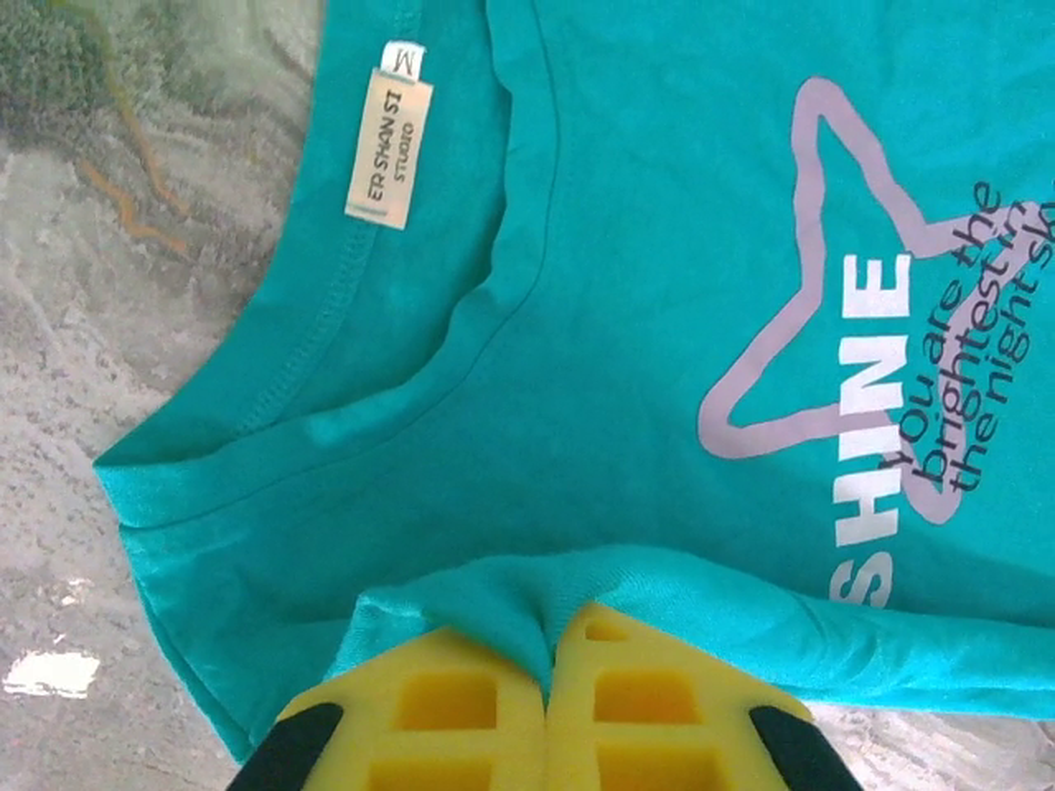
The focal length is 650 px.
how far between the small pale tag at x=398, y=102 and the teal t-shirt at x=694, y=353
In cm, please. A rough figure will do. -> 12 cm
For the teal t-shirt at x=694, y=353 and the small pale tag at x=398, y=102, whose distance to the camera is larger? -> The teal t-shirt
